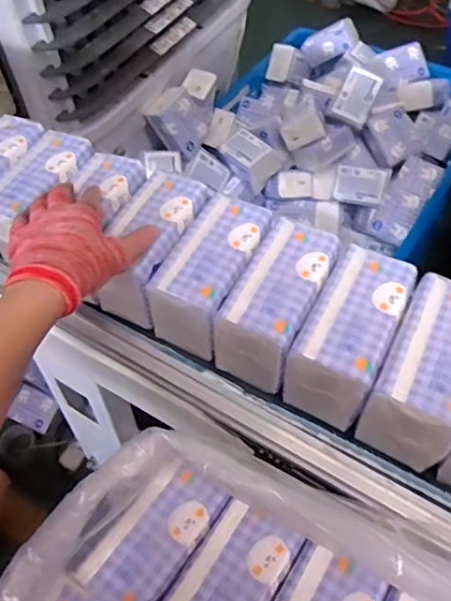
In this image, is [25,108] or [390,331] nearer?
[390,331]

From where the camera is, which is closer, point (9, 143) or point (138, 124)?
point (9, 143)

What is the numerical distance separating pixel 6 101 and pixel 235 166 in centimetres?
54.3

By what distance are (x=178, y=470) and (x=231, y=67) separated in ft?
3.861

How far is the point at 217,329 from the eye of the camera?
448 millimetres

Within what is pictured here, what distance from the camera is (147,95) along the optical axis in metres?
1.111

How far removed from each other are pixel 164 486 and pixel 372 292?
22.4 centimetres

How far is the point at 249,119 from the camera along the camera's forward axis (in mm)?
1368

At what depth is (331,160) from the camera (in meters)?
1.288

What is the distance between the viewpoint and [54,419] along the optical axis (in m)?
1.363

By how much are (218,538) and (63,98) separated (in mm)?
794

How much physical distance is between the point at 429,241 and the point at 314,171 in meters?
0.408

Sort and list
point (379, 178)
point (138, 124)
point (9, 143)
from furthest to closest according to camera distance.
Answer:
1. point (379, 178)
2. point (138, 124)
3. point (9, 143)

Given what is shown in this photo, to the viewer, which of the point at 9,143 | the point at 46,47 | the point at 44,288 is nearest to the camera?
the point at 44,288

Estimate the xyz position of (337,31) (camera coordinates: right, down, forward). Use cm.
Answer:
(28.4, -68.7, 137.9)

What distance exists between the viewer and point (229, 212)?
0.489 m

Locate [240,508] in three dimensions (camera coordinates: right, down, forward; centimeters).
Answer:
(1.1, 15.9, 43.4)

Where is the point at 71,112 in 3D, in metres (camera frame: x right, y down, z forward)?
(-0.279, -0.341, 0.972)

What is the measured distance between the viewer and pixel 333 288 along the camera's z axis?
44.5 centimetres

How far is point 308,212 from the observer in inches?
52.19

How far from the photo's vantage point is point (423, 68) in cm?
134.7

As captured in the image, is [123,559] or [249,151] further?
[249,151]

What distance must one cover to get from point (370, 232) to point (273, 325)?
854mm
